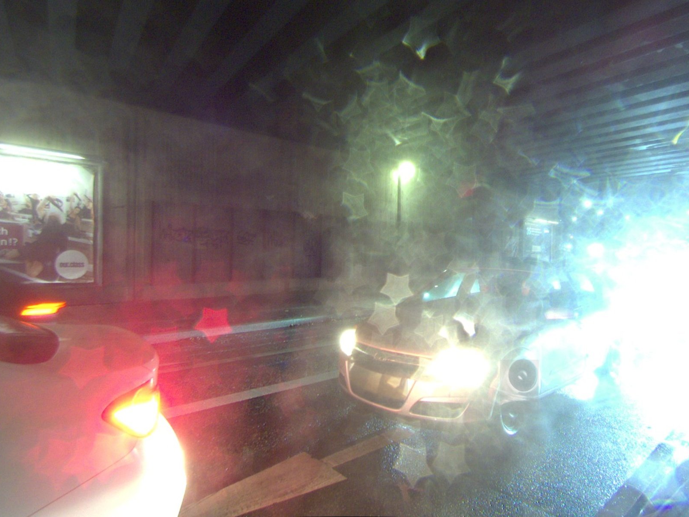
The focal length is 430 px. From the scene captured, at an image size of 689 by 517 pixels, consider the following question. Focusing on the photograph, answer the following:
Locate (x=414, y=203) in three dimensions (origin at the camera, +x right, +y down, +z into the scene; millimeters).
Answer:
(2822, -2151, 17270)

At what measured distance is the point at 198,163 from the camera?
11.3m

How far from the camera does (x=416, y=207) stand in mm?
17354

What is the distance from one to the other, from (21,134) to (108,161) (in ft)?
5.35

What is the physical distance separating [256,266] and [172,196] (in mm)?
3038

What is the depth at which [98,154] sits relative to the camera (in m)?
9.73

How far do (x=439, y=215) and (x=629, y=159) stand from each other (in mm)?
7731

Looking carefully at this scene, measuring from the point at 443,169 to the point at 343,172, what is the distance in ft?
22.9

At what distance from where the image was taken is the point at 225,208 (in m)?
11.8

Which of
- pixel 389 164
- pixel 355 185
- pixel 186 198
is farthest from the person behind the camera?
pixel 389 164

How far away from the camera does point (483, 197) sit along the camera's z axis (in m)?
20.8

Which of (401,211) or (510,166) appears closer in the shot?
(401,211)

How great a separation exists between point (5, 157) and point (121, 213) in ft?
7.74

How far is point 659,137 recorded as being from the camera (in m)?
14.3

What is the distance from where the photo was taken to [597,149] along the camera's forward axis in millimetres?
15815

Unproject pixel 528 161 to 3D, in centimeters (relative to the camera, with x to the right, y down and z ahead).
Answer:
(799, -405, 1845)

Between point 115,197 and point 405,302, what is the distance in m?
8.14

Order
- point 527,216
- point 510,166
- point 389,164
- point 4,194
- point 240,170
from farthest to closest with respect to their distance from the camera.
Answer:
point 527,216 → point 510,166 → point 389,164 → point 240,170 → point 4,194

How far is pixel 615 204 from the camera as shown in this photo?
76.1 m

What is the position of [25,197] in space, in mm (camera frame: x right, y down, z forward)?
(-6554, -1207, 8831)

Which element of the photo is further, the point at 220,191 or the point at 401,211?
the point at 401,211

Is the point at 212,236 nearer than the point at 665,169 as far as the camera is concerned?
Yes

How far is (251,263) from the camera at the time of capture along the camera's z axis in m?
12.4
